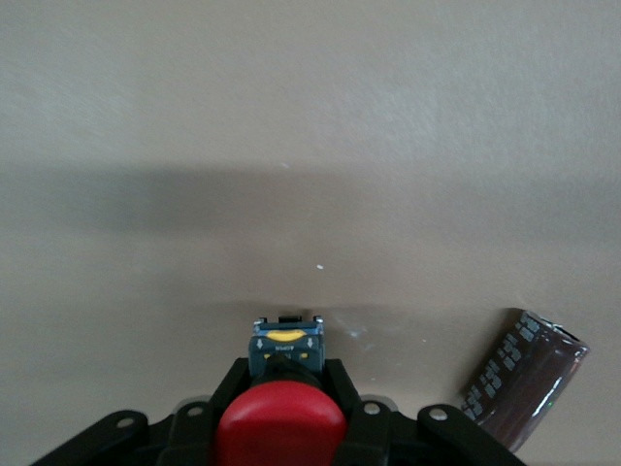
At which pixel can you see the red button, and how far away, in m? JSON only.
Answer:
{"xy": [281, 425], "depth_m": 0.098}

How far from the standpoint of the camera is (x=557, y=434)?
0.206 m

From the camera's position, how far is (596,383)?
199 millimetres

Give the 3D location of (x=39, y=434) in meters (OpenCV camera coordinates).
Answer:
(-0.152, 0.109, 0.207)

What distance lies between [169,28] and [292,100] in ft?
0.200

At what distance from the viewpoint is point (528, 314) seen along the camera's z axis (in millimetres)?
186

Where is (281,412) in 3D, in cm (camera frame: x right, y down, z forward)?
(-0.9, 4.7, 10.1)

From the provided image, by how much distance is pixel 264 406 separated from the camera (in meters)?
0.102

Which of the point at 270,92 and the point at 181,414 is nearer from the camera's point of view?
the point at 181,414

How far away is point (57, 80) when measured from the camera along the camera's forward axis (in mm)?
167

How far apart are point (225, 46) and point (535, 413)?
21.8 centimetres

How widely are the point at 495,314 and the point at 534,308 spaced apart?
0.065 feet

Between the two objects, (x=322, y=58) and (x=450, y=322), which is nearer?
(x=322, y=58)

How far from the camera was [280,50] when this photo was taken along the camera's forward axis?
0.164 meters

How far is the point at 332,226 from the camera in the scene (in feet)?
0.592

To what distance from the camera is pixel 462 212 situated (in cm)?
17.9

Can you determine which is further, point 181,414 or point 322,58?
point 322,58

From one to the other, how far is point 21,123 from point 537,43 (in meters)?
0.233
